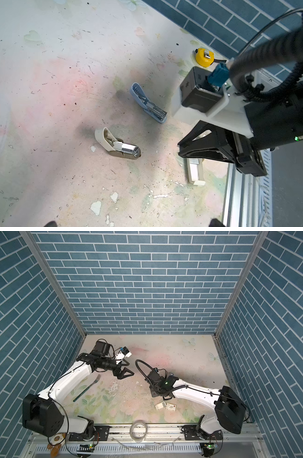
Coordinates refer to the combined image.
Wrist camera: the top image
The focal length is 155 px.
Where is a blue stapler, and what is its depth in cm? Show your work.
Location: (148, 103)
Opposite edges: (131, 87), (165, 121)
Size in pixels = sqrt((165 - 131)^2 + (121 - 87)^2) = 48 px
Physical size ≈ 11.1 cm
Distance from the camera = focal length * physical size / size in pixels = 155 * 11.1 / 48 = 35.8 cm
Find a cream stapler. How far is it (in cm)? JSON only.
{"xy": [118, 146], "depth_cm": 30.1}
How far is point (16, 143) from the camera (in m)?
0.270
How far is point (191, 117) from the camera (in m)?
0.162
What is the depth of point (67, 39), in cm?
39.0
